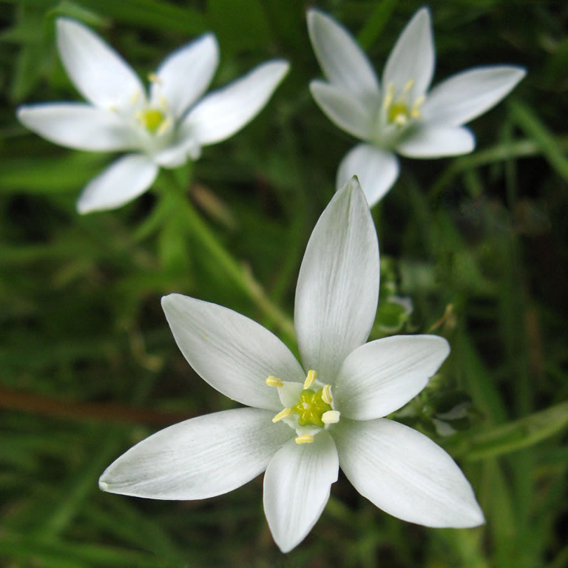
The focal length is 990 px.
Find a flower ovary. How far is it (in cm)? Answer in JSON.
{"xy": [310, 408], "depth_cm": 9.8}
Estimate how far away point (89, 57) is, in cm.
12.7
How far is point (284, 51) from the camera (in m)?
0.14
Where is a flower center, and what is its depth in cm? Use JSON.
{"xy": [305, 406], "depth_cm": 9.8}
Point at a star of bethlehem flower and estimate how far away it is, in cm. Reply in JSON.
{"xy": [306, 400], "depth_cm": 9.9}
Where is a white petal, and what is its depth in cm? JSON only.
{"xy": [337, 283], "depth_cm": 9.4}
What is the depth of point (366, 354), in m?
0.09
